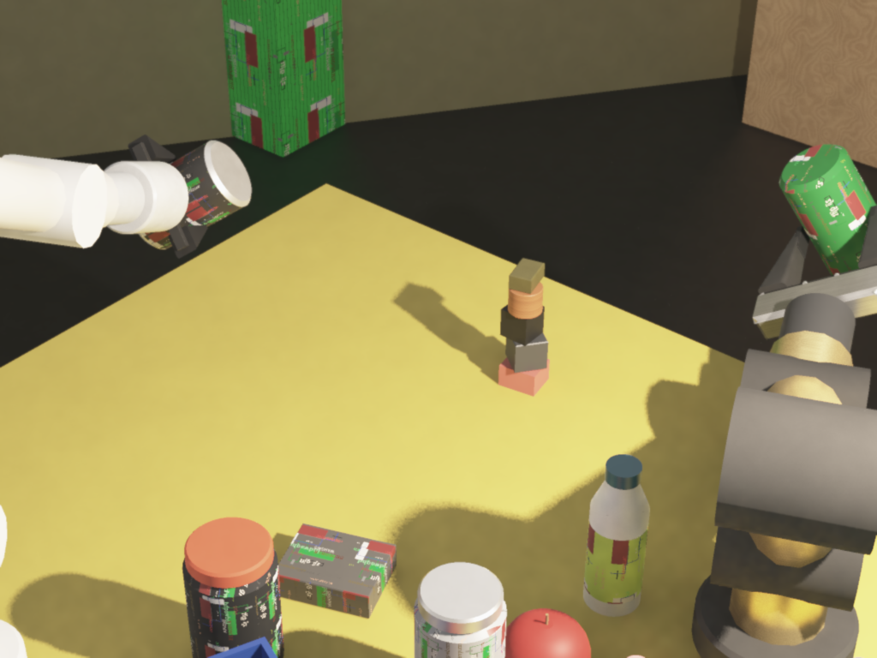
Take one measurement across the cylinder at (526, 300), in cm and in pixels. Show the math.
Real size ~ 3.4 cm
Endpoints: (508, 300), (542, 300)
Size in pixels = 542 - 508 = 34 px
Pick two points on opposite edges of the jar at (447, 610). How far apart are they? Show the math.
Real size ~ 6.9 cm
Endpoints: (414, 610), (505, 610)
Size in pixels = 505 - 414 = 91 px
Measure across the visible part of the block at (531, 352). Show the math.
Real size ~ 4.1 cm
Endpoints: (506, 356), (547, 350)
Size in pixels = sqrt((547 - 506)**2 + (356 - 350)**2) = 41 px
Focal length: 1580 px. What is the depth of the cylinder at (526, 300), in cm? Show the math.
Depth = focal length * real size / size in pixels = 1580 * 3.4 / 34 = 158.0 cm
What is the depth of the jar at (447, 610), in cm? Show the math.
Depth = focal length * real size / size in pixels = 1580 * 6.9 / 91 = 119.8 cm
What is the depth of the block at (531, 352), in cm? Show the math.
Depth = focal length * real size / size in pixels = 1580 * 4.1 / 41 = 158.0 cm
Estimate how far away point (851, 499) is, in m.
1.084
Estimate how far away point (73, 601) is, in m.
1.359
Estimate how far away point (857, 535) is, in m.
1.097
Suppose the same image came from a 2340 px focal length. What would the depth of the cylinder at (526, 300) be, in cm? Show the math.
Depth = focal length * real size / size in pixels = 2340 * 3.4 / 34 = 234.0 cm
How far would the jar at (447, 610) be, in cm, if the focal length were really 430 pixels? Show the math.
Depth = focal length * real size / size in pixels = 430 * 6.9 / 91 = 32.6 cm
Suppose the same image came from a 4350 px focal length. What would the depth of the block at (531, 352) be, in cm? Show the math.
Depth = focal length * real size / size in pixels = 4350 * 4.1 / 41 = 435.0 cm
